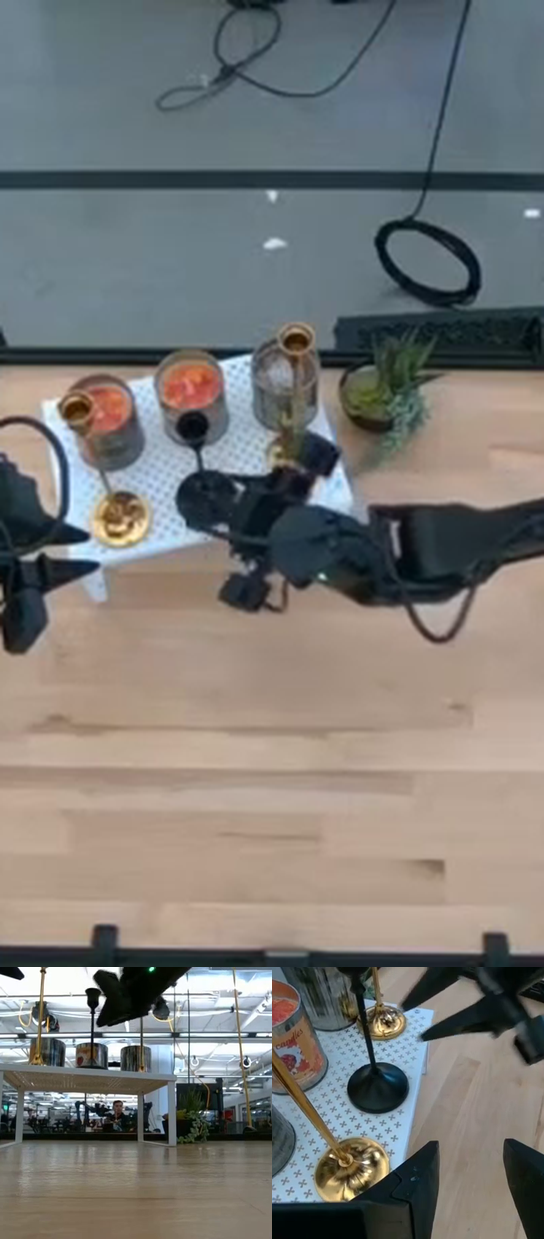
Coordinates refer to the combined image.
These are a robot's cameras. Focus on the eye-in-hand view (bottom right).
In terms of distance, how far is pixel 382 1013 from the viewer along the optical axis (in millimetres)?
343

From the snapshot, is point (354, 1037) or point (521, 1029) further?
point (354, 1037)

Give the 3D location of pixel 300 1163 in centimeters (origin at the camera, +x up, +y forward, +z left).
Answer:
(-5.8, 25.0, 10.1)

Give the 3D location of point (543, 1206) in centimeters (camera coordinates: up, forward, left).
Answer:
(-3.1, 6.6, -3.9)

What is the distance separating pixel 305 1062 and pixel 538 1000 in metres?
0.614

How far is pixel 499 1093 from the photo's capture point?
455 mm

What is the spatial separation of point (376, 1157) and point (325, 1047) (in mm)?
170

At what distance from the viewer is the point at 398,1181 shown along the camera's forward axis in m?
0.069

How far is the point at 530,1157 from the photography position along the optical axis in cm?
7.9

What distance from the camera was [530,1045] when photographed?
0.621ft

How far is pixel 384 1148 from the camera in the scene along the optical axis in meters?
0.256

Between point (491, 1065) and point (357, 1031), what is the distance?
282 millimetres

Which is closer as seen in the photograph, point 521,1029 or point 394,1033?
point 521,1029

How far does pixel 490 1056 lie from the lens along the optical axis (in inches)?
19.88

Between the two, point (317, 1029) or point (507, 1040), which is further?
point (507, 1040)

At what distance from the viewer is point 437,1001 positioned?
59.9 centimetres

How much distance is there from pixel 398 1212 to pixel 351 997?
328mm
